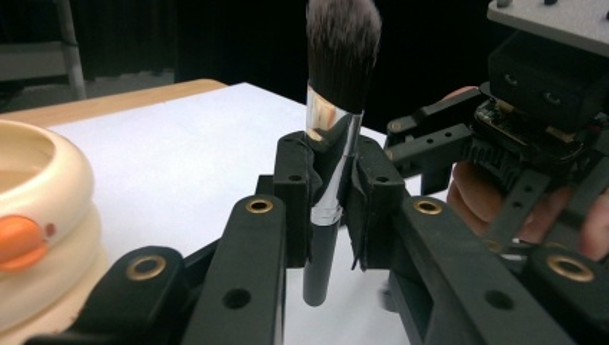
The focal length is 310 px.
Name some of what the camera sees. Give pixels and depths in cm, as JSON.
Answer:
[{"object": "makeup brush", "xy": [332, 164], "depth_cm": 9.9}]

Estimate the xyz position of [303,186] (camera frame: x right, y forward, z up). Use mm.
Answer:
(0, 82, -3)

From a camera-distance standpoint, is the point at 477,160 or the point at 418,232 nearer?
the point at 418,232

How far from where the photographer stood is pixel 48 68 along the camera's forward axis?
57.47 inches

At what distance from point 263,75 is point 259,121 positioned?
2.375 ft

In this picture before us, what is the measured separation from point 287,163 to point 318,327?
6.29 inches

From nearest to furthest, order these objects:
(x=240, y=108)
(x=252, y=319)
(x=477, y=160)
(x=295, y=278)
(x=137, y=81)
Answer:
(x=252, y=319) < (x=477, y=160) < (x=295, y=278) < (x=240, y=108) < (x=137, y=81)

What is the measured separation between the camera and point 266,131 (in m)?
0.457

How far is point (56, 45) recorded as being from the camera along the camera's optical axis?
144.0cm

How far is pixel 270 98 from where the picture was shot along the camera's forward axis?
1.899ft

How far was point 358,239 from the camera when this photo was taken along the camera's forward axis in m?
0.088

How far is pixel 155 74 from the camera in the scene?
2.425 m

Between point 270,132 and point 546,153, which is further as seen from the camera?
point 270,132

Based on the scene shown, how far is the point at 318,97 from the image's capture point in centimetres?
9.1

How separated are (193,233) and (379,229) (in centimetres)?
21.1

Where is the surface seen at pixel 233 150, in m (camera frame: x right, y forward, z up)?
(-0.089, 0.392, 0.028)

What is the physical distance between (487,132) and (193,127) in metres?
0.361

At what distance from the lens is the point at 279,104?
564mm
